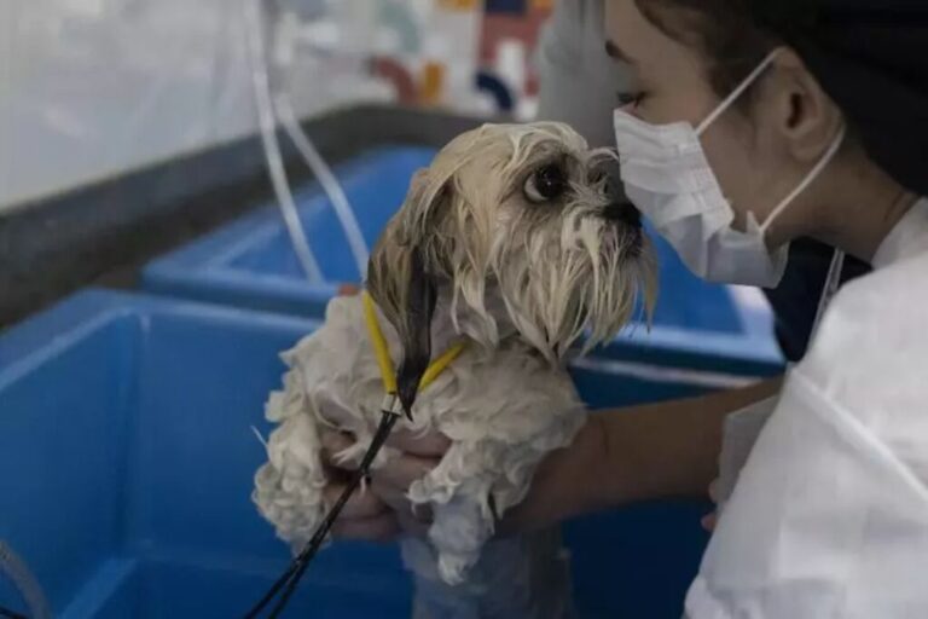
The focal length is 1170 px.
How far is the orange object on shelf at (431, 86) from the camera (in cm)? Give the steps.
Opposite edges: (434, 60), (428, 105)
Real size ≈ 10.7 cm
Apparent size = √((434 - 428)² + (105 - 60)²) = 45 px
Distance = focal length × real size / apparent size = 1170 × 10.7 / 45 = 278.2 cm
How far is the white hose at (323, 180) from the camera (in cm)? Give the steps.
Opposite edges: (279, 95), (367, 263)
Real size ≈ 31.3 cm
Apparent size = √((367 - 279)² + (263 - 95)²) = 190 px
Distance = focal length × real size / apparent size = 1170 × 31.3 / 190 = 192.7 cm
